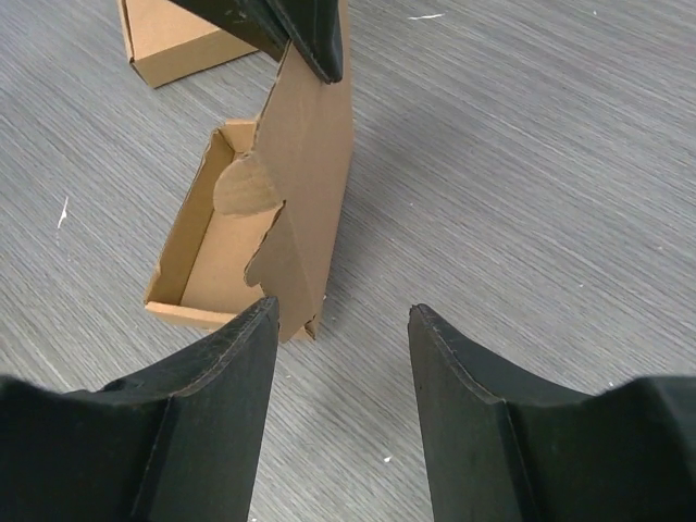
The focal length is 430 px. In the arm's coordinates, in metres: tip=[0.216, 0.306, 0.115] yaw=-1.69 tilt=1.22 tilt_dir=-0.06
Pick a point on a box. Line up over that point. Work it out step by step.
Box: at (172, 44)
Going straight down, the gripper lands at: (371, 349)
Gap right in the image ~ -0.131 m
Gap up in the image ~ 0.205 m
Image right, in the arm's axes = (cos(yaw), sin(yaw)) = (cos(-1.69), sin(-1.69)) = (-0.119, -0.993)
Image up, in the arm's axes = (-sin(yaw), cos(yaw)) = (0.993, -0.119)
Move = gap right * image right + gap up * image up = -0.131 * (-0.119, -0.993) + 0.205 * (0.993, -0.119) = (0.219, 0.106) m
Goal = tip + move = (0.216, 0.306) + (0.219, 0.106) = (0.435, 0.412) m
Length of the move = sqrt(0.219**2 + 0.106**2) = 0.243 m
Lined up before the move (within 0.02 m)? 0.243 >= 0.02, so no
